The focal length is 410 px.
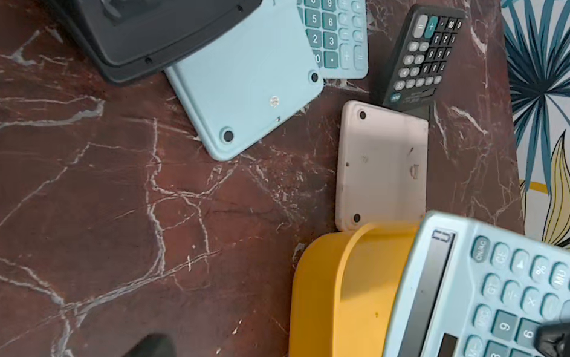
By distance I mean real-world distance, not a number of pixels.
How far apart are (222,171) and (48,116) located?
0.110m

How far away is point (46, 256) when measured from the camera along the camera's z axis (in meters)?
0.255

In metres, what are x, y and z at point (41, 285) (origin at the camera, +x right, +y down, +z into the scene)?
(-0.123, 0.049, 0.253)

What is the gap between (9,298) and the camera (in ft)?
0.805

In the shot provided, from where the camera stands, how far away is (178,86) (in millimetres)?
285

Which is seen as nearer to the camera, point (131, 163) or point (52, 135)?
point (52, 135)

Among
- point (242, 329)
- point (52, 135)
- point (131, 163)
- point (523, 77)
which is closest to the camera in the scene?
point (52, 135)

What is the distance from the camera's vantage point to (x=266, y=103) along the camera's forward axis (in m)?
0.323

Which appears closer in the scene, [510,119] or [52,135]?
[52,135]

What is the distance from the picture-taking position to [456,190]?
1.785ft

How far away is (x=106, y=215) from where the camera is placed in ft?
0.895

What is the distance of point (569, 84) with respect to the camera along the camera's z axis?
0.686m

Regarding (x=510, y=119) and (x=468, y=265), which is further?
(x=510, y=119)

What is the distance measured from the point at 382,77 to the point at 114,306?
294mm

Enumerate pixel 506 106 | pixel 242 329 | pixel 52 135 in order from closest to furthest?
1. pixel 52 135
2. pixel 242 329
3. pixel 506 106

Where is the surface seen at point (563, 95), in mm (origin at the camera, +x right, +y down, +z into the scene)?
(545, -147, 696)

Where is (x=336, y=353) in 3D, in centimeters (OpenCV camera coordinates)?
(3.8, 10.7, 28.8)

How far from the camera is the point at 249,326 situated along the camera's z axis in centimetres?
32.8

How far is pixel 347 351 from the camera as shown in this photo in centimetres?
38.3

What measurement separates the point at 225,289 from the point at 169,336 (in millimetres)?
43

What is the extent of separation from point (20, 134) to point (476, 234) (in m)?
0.277

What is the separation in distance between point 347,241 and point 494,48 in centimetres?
57.5
